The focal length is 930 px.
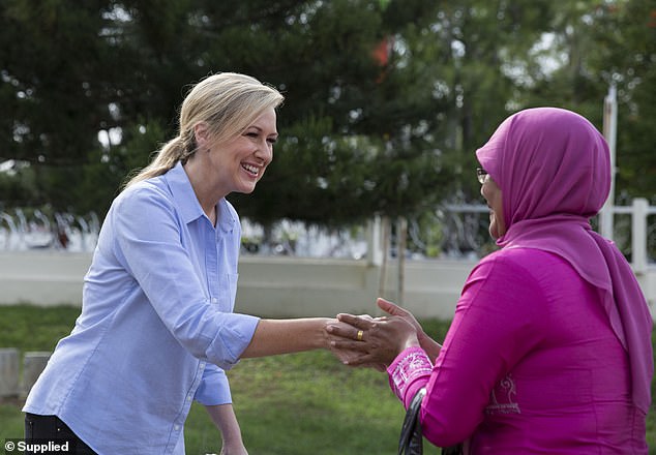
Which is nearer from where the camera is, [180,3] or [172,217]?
[172,217]

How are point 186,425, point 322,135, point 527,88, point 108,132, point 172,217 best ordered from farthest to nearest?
point 527,88, point 108,132, point 322,135, point 186,425, point 172,217

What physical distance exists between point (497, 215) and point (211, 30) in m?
8.58

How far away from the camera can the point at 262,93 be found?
2625 mm

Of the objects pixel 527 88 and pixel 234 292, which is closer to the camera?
pixel 234 292

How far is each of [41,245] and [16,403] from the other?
595 cm

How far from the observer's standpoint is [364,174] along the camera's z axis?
9.23m

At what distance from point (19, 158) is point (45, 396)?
823cm

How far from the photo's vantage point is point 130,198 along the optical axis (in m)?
2.44

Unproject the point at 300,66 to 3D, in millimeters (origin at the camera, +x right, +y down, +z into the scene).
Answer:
(-281, -1649, 9500)

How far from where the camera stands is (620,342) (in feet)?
6.64

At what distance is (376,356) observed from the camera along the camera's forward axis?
2.41m

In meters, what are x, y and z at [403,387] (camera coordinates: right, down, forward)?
(0.17, 0.37, 2.16)

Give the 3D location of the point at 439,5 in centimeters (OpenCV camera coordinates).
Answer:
(132, -264, 1104)

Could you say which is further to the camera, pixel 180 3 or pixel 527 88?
pixel 527 88

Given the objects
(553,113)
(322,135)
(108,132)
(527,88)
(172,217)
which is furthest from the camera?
(527,88)

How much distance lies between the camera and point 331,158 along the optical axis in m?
8.91

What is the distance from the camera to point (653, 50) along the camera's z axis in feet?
56.1

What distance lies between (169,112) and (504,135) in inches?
318

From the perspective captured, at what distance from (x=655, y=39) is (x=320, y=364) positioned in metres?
11.0

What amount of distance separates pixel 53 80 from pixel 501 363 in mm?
8686

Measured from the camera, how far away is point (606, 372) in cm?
200

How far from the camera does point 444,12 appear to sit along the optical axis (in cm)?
1738
